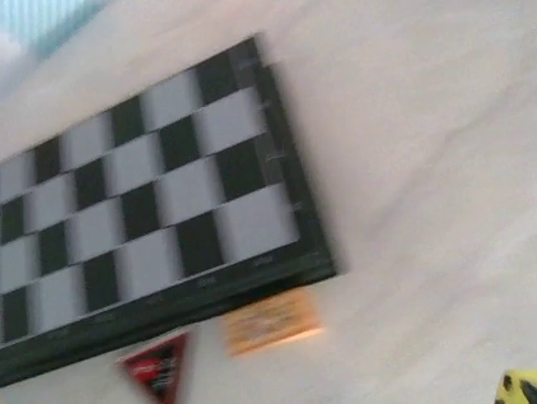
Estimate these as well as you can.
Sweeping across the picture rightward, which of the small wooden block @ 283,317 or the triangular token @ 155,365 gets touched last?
the small wooden block
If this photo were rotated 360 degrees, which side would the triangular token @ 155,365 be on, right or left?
left
